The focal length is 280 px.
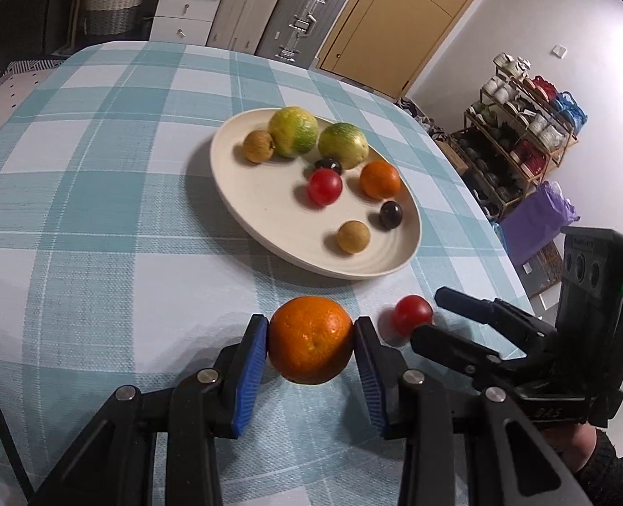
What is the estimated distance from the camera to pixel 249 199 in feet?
0.68

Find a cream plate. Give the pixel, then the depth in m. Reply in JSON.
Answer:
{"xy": [268, 220], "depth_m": 0.203}

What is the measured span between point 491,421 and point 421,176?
37.9 centimetres

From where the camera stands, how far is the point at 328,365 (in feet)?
0.36

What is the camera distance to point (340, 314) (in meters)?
0.12

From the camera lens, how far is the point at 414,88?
214.1 centimetres

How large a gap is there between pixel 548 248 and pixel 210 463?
5.945 ft

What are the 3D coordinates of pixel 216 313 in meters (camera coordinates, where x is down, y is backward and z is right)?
(0.035, -0.153, -0.055)

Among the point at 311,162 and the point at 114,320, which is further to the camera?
the point at 311,162

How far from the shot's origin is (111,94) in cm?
21.1

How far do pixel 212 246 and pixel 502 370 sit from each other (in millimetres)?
187

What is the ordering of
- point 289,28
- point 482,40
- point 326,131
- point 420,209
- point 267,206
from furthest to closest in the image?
1. point 482,40
2. point 289,28
3. point 420,209
4. point 326,131
5. point 267,206

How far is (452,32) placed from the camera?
5.290 ft

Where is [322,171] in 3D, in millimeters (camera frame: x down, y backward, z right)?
(-66, -222, 9)

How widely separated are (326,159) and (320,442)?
0.22 metres

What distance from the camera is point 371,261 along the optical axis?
8.80 inches

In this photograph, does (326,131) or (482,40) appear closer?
(326,131)

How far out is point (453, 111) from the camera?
1.84m
